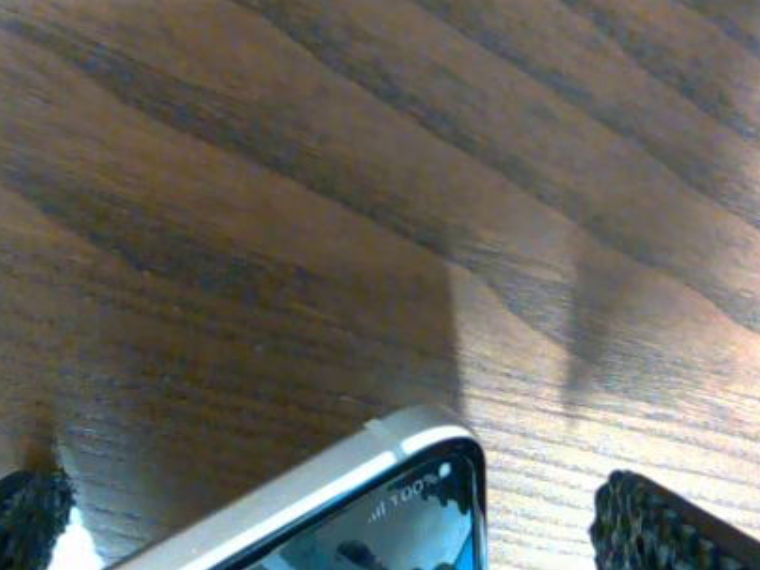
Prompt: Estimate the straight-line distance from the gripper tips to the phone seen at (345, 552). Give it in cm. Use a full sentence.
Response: The separation between the fingertips and the phone seen at (345, 552) measures 2.9 cm.

